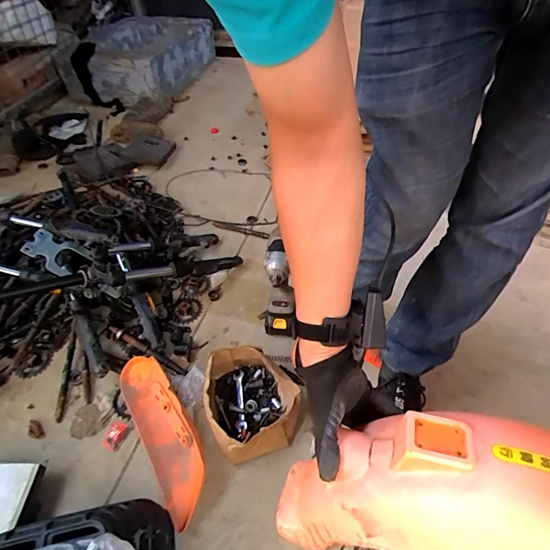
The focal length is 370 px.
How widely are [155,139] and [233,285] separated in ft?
2.883

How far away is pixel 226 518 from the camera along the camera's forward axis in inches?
26.35

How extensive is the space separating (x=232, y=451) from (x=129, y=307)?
0.479 metres

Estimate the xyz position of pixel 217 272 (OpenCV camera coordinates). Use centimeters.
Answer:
(-16.6, -0.6, 105.7)

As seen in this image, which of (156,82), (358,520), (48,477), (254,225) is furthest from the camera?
(156,82)

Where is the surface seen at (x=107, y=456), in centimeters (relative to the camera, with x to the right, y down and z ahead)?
(-34.4, 37.2, 75.3)

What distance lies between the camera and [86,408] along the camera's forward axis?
2.684 feet

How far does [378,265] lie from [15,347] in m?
0.934

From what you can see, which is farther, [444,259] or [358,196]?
[444,259]

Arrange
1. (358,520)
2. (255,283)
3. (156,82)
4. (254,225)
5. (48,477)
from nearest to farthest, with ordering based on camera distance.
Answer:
(358,520), (48,477), (255,283), (254,225), (156,82)

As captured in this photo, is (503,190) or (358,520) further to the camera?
(503,190)

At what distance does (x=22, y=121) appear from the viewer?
1651 mm

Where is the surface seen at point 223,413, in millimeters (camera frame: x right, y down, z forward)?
(-108, 293, 775)

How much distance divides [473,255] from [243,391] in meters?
0.526

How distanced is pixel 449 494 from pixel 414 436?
5.5cm

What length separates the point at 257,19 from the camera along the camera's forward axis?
0.234 m

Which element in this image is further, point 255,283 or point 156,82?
point 156,82

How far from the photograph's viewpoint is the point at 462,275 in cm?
58.7

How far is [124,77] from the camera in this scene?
1.794 meters

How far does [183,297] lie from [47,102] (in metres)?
1.727

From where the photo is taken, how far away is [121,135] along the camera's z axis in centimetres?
157.8

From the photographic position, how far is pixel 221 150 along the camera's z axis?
1.525 metres

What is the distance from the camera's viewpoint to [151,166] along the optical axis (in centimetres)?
145.9
